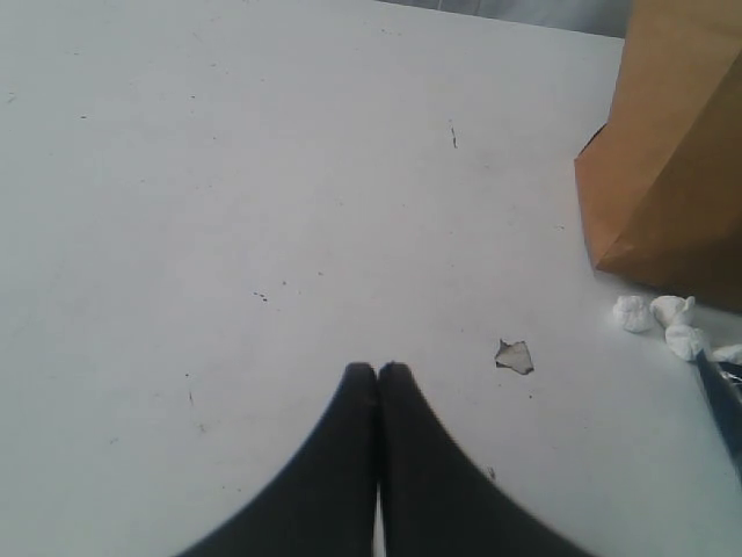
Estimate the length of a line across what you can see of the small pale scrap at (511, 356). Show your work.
Physical span ≈ 1.9 cm
Edge pixels: (495, 356), (530, 358)
Span in pixels = sqrt((530 - 495)^2 + (358 - 356)^2) = 35 px
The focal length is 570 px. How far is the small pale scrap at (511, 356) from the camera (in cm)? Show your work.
Depth = focal length * physical span / span in pixels = 570 * 1.9 / 35 = 30.9 cm
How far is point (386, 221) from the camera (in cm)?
37.7
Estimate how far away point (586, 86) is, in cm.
56.7
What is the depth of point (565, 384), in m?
0.302
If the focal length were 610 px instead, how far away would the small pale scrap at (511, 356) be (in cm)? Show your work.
Depth = focal length * physical span / span in pixels = 610 * 1.9 / 35 = 33.1 cm
